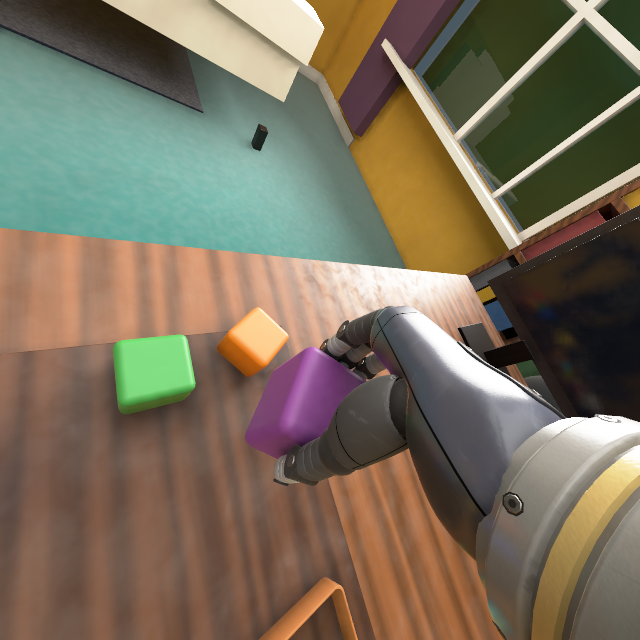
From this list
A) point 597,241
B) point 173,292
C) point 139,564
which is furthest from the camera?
point 597,241

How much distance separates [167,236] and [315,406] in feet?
4.362

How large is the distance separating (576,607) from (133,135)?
1913 millimetres

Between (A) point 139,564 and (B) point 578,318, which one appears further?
(B) point 578,318

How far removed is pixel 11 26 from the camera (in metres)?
1.152

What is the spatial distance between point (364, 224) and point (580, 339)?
6.430 ft

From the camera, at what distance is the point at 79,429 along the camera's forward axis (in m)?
0.238

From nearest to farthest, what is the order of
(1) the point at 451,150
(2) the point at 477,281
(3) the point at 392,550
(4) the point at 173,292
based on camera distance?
(4) the point at 173,292 → (3) the point at 392,550 → (2) the point at 477,281 → (1) the point at 451,150

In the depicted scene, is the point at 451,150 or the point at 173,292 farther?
the point at 451,150

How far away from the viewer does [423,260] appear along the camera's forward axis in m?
2.332

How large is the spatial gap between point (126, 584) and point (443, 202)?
8.589ft

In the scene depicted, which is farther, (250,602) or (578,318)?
(578,318)

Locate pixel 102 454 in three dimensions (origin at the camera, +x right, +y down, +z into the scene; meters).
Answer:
(-0.210, 0.130, 0.240)

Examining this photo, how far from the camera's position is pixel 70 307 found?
27.9 centimetres

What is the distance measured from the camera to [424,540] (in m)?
0.414

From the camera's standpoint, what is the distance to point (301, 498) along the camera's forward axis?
1.067 feet

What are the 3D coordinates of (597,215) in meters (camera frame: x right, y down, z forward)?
(1.200, -0.452, 1.077)

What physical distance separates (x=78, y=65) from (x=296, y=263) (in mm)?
1869

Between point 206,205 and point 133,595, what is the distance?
5.035 feet

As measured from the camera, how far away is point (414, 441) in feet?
0.256

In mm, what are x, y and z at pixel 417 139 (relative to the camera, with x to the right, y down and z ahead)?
(897, -1660, 2291)

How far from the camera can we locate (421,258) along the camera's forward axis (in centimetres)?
234.5

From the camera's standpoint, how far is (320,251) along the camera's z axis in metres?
1.797
